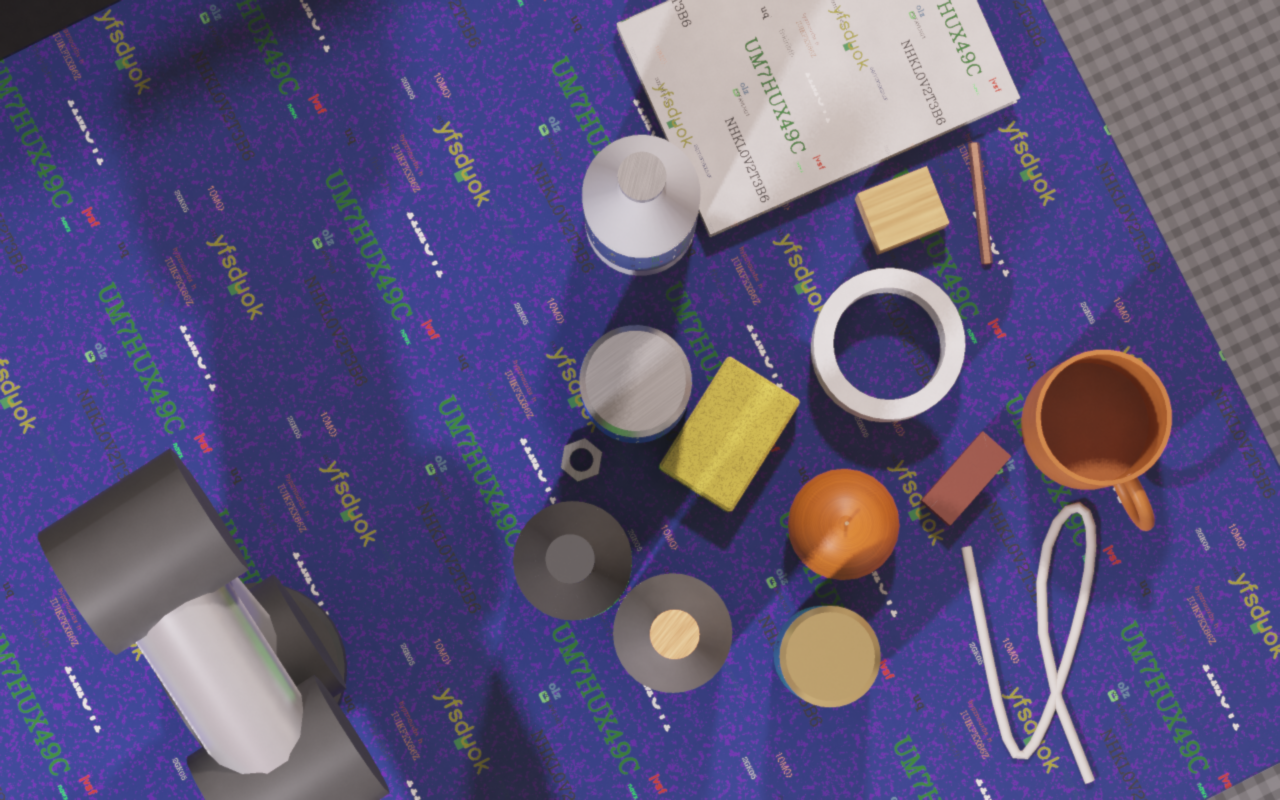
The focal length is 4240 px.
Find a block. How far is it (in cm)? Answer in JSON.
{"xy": [965, 478], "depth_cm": 287.2}
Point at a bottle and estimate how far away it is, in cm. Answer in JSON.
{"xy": [641, 204], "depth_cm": 263.3}
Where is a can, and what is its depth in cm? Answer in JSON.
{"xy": [827, 655], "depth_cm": 276.7}
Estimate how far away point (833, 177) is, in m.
2.880
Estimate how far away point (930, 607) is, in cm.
289.1
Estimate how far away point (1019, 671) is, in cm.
288.9
